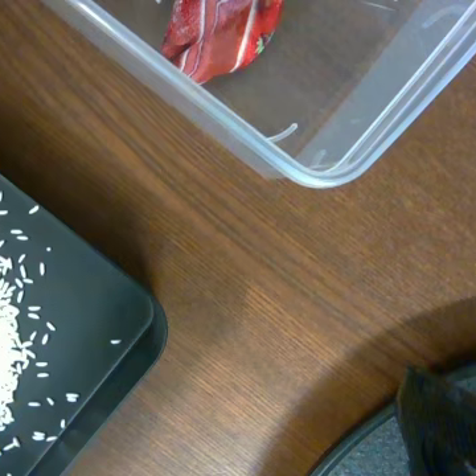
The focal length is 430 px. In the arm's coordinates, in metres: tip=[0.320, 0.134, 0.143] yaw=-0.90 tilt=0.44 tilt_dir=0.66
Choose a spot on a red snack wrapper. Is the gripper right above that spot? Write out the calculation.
Red snack wrapper: at (220, 33)
Where the gripper would land: (190, 292)
Offset right in the picture: about 0.014 m
Offset up in the picture: about 0.136 m
Picture right, in the arm's axes = (cos(yaw), sin(yaw)) = (cos(-0.90), sin(-0.90)) = (0.622, -0.783)
Picture up, in the arm's axes = (-sin(yaw), cos(yaw)) = (0.783, 0.622)
Move = offset right * picture right + offset up * picture up = 0.014 * (0.622, -0.783) + 0.136 * (0.783, 0.622) = (0.115, 0.074) m
New position = tip + move = (0.320, 0.134) + (0.115, 0.074) = (0.435, 0.208) m
Length of the move = sqrt(0.115^2 + 0.074^2) = 0.137 m
Lined up (within 0.02 m)? 0.137 >= 0.02, so no
